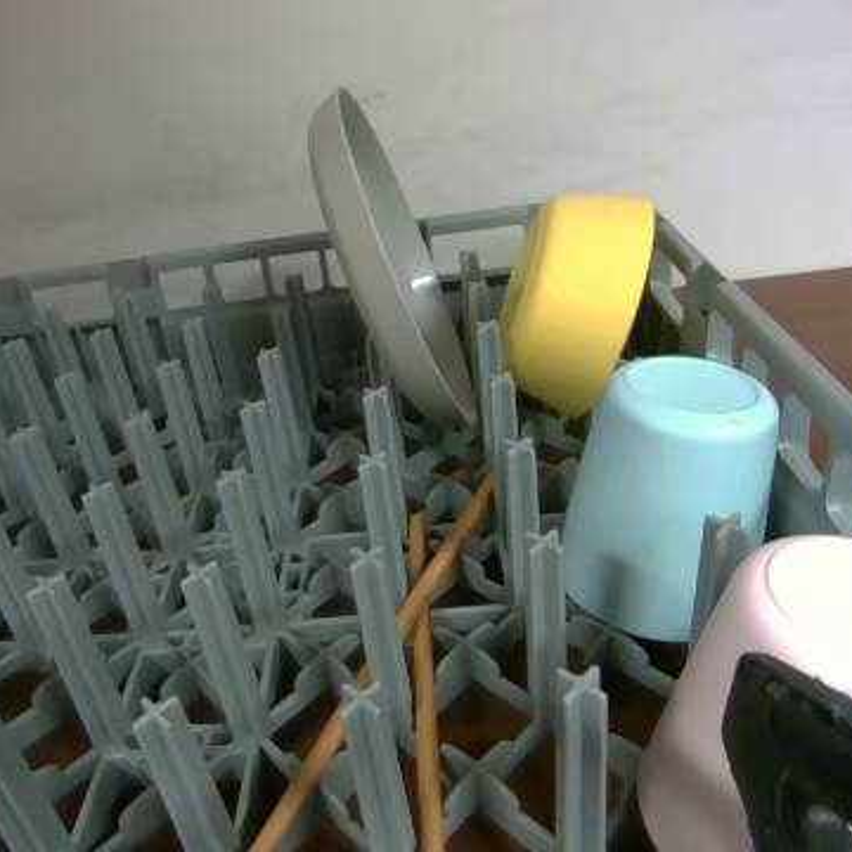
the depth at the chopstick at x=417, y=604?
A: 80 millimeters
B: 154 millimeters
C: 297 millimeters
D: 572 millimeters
C
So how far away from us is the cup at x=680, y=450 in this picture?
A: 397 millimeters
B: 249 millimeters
B
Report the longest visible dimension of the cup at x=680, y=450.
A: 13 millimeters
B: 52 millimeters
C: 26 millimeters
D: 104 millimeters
D
